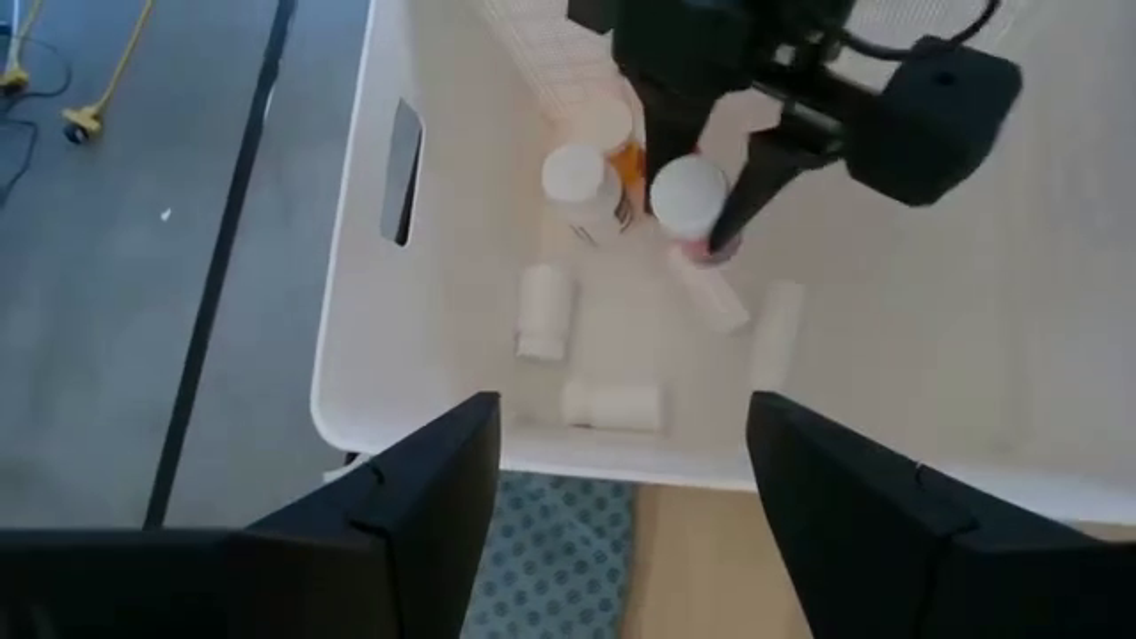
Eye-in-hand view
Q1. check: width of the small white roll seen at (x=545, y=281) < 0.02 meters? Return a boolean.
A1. False

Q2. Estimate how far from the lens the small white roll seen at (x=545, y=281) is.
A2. 43.5 centimeters.

